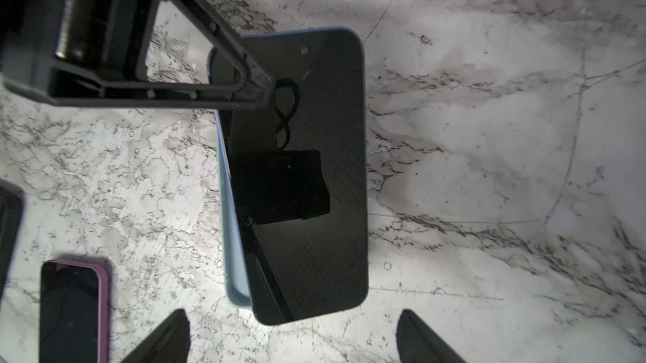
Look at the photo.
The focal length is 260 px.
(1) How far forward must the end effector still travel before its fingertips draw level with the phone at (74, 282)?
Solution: 107 mm.
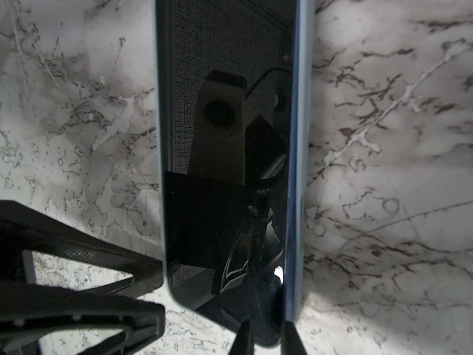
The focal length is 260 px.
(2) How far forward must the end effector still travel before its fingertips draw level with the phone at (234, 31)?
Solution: 60 mm.
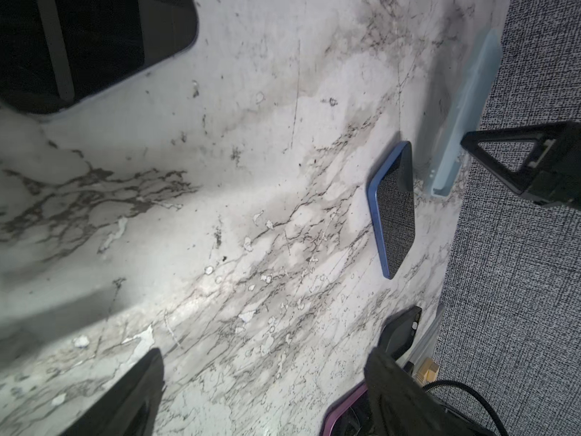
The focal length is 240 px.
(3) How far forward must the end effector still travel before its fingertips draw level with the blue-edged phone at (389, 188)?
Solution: 158 mm.
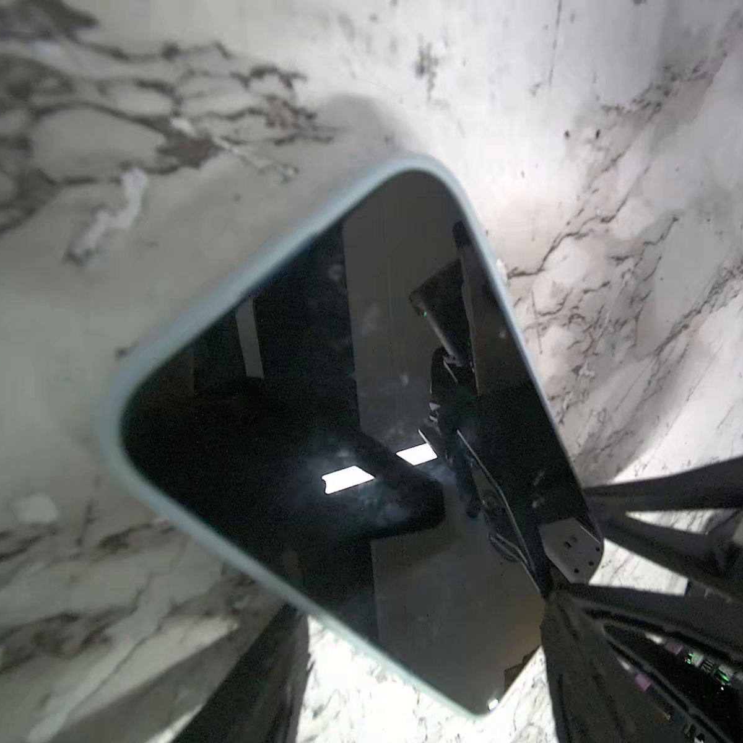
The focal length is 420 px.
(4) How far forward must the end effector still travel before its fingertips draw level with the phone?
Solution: 9 mm.
